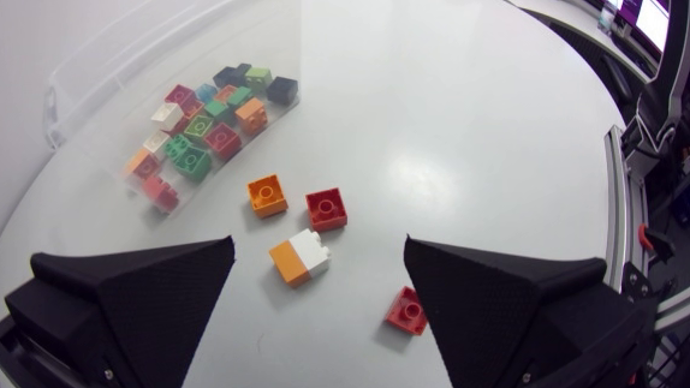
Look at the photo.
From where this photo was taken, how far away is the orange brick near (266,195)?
The range from the camera to the orange brick near (266,195) is 0.260 m.
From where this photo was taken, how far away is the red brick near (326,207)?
The range from the camera to the red brick near (326,207) is 0.251 m.
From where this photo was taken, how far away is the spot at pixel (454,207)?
The range from the camera to the spot at pixel (454,207) is 0.267 m.
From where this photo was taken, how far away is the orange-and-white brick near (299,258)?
The range from the camera to the orange-and-white brick near (299,258) is 0.211 m.
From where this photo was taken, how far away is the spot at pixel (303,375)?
The range from the camera to the spot at pixel (303,375) is 0.190 m.
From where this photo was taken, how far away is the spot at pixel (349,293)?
The range from the camera to the spot at pixel (349,293) is 0.227 m.
